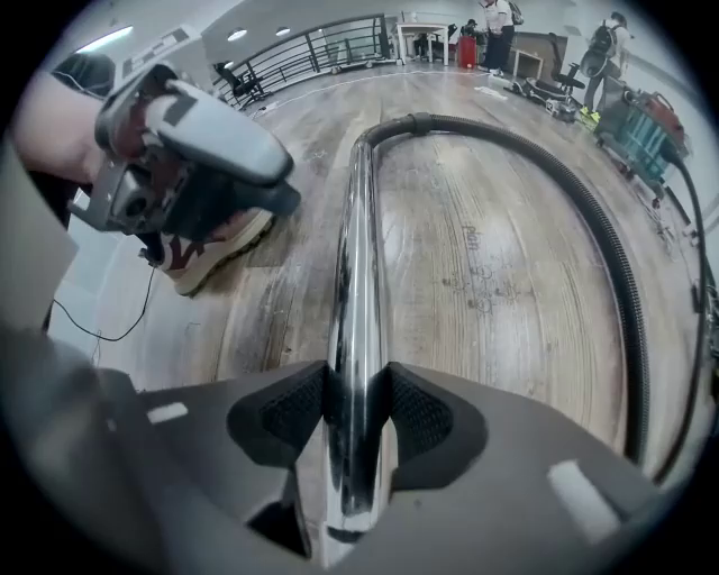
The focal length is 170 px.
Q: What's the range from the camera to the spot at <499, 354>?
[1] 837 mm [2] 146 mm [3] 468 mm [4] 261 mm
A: 2
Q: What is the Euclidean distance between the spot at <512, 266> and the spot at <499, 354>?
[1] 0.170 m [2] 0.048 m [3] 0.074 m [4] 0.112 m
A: 4
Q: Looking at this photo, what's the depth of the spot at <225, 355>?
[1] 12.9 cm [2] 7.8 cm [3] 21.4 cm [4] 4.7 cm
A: 3
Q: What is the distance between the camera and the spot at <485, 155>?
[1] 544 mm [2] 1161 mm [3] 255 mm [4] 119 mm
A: 3
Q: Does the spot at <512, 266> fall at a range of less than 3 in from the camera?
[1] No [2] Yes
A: 1
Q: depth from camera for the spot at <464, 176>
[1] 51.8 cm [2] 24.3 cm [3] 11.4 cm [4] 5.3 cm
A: 2
